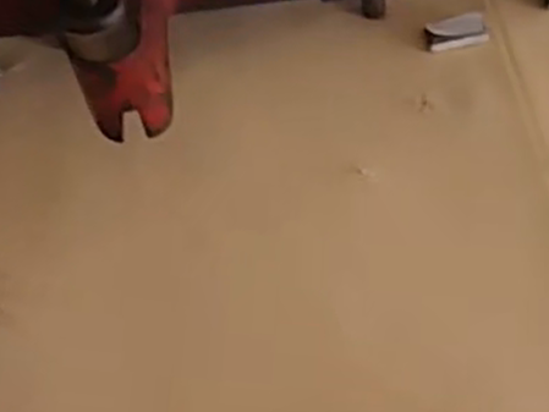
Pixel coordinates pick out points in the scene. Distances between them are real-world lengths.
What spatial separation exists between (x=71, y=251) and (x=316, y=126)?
10.5 cm

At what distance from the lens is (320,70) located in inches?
15.96

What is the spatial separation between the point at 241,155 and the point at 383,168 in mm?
57

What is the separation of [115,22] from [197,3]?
0.08m

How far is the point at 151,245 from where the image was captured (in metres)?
0.36

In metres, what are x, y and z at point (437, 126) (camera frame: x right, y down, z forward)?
(0.067, -0.033, 0.380)

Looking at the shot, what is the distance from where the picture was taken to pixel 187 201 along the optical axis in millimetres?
374

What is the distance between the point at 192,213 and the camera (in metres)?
0.37

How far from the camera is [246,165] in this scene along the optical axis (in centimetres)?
38.0

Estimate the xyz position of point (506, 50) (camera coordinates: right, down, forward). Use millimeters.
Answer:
(101, -69, 400)

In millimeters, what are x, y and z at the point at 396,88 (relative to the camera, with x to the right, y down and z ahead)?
(52, -50, 395)

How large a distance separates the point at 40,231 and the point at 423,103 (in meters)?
0.16

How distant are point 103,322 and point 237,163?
0.266ft

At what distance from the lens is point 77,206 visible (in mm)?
380

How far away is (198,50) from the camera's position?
16.41 inches

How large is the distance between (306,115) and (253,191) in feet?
0.14

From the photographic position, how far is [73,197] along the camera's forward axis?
1.253 feet

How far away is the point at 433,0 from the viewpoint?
0.43 meters
